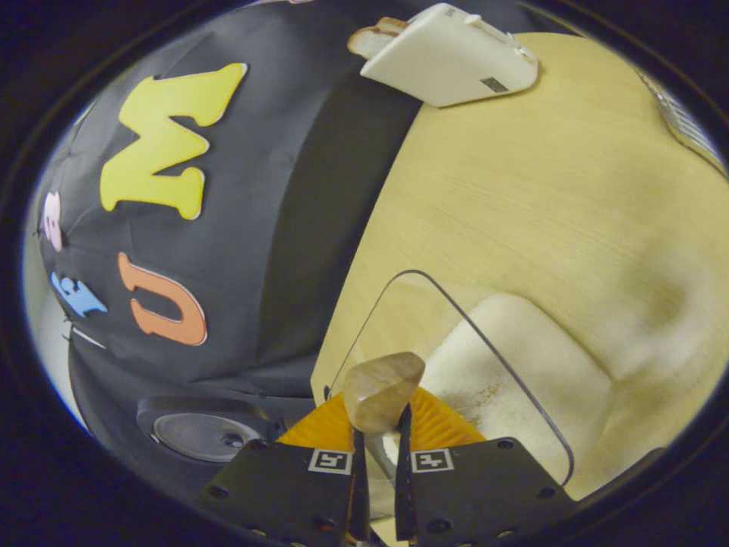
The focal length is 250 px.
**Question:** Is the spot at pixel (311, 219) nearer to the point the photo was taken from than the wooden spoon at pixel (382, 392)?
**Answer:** No

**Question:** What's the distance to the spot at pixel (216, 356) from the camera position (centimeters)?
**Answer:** 67.3 centimeters

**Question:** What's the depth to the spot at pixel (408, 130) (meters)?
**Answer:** 0.415 meters

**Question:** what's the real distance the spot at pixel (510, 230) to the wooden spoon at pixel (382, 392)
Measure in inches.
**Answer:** 8.8 inches

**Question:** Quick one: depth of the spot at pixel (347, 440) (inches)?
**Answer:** 3.0 inches

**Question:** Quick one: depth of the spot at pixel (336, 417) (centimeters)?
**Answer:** 9.5 centimeters

